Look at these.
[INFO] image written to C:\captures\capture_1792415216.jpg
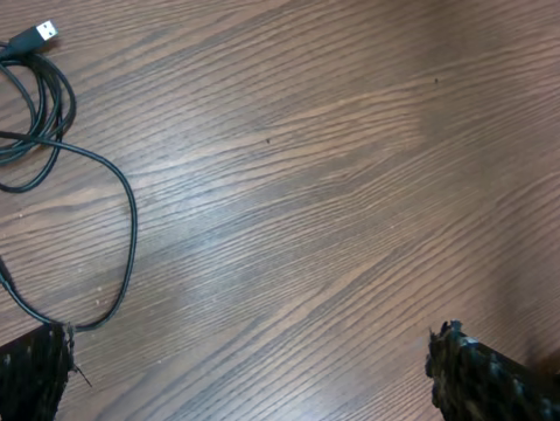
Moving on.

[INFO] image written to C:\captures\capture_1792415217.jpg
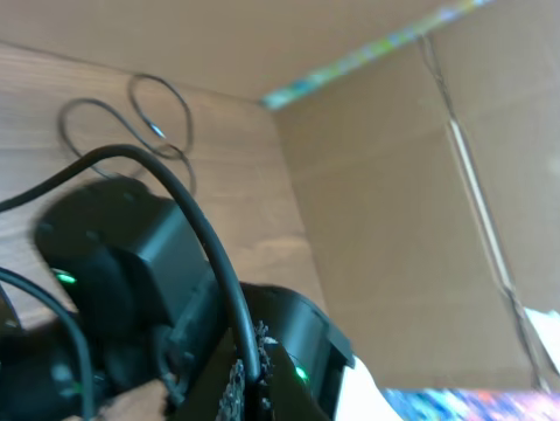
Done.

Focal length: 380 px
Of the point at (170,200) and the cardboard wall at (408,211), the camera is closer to the point at (170,200).
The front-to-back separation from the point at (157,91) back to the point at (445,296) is 6.3 in.
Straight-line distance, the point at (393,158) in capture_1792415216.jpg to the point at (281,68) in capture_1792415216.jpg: 5.9 in.
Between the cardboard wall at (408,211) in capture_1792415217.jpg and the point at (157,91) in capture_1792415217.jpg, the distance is 24.9 in.
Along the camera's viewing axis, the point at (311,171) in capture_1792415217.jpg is 42.0 in out.
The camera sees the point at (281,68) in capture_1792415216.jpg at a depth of 15.1 in.
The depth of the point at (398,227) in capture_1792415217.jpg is 37.5 in.
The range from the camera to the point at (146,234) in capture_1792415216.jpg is 12.8 in.
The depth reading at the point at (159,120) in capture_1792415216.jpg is 13.4 in.
